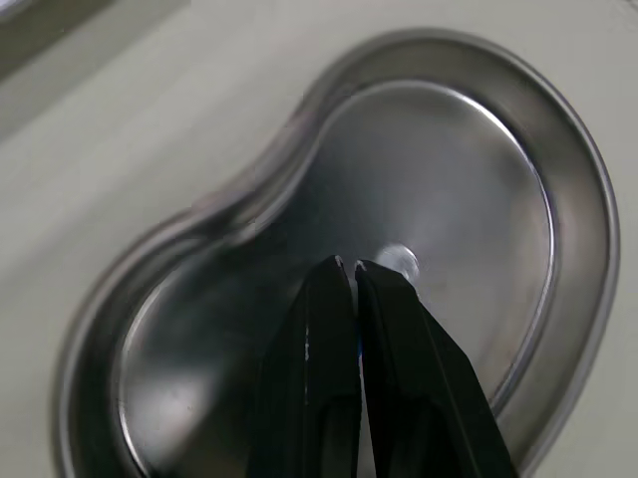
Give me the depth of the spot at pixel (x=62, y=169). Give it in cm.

12.0

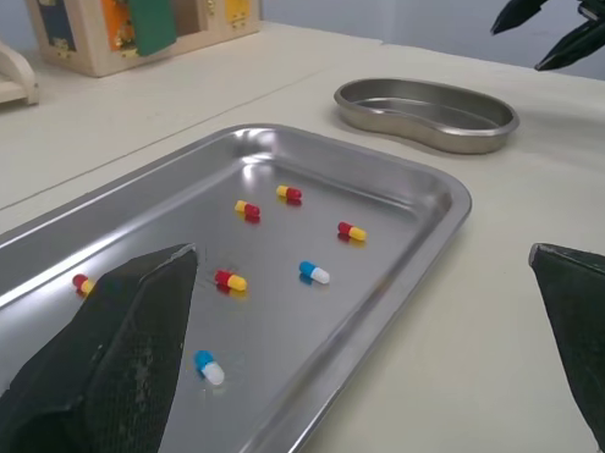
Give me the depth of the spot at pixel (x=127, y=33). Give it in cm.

59.9

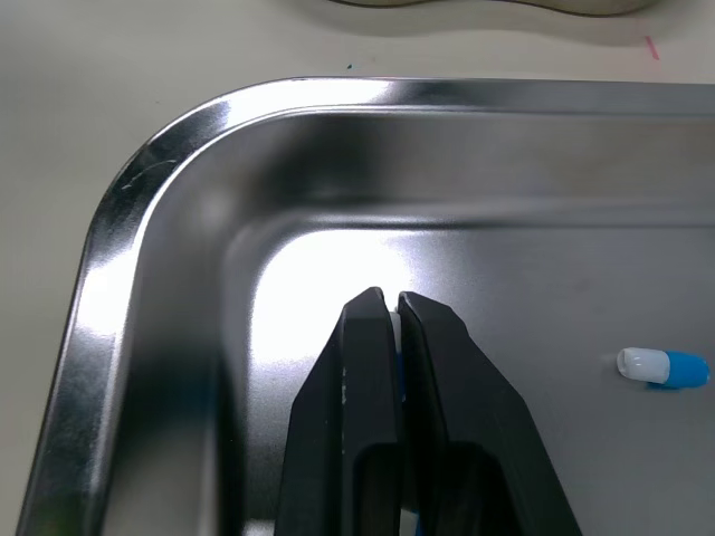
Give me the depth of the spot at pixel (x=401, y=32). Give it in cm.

14.4

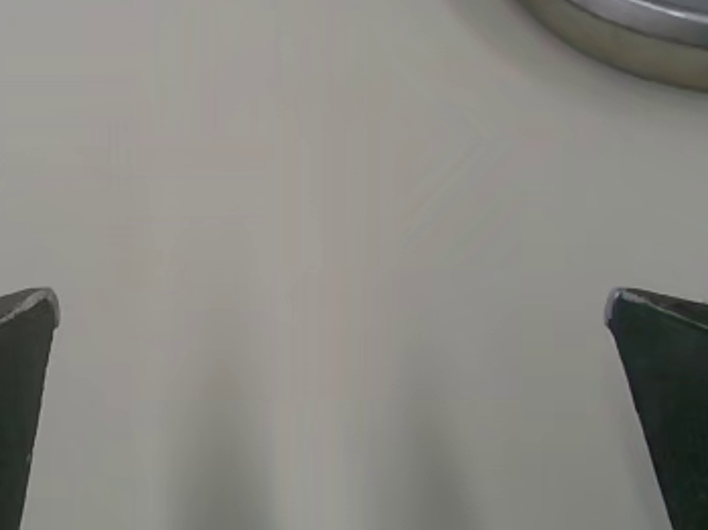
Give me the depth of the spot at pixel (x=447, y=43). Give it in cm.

19.1

